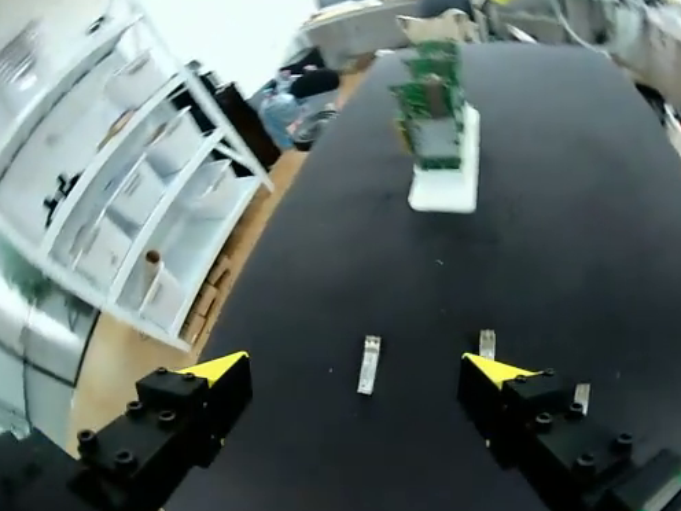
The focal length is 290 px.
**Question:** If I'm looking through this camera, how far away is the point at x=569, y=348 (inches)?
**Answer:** ~7.5 inches

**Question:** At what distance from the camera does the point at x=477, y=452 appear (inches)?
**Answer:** ~7.1 inches

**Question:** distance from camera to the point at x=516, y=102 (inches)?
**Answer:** ~15.2 inches

